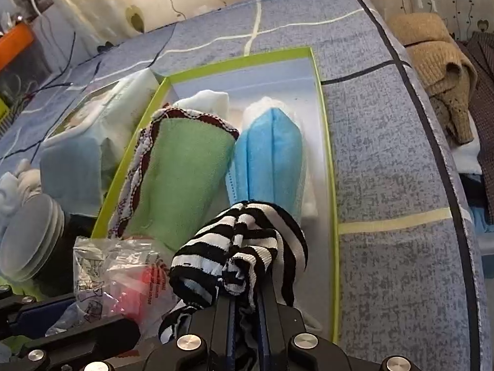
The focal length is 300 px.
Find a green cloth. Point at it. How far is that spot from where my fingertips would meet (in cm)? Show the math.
Where the fingertips would meet: at (243, 288), depth ≈ 12.9 cm
Green cloth: at (192, 152), depth ≈ 15.6 cm
Ahead = object depth - fingertip depth = 15.6 - 12.9 = 2.7 cm
Right of the fingertips ≈ -2.7 cm
Down from the fingertips ≈ -6.5 cm
Straight-line distance = sqrt(ahead^2 + right^2 + down^2) = sqrt(2.7^2 + (-2.7)^2 + (-6.5)^2) = 7.5 cm
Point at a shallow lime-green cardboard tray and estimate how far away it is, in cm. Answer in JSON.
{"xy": [303, 51], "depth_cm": 24.6}
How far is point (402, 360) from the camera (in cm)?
6.5
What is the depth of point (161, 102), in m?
0.28
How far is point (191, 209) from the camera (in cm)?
16.1
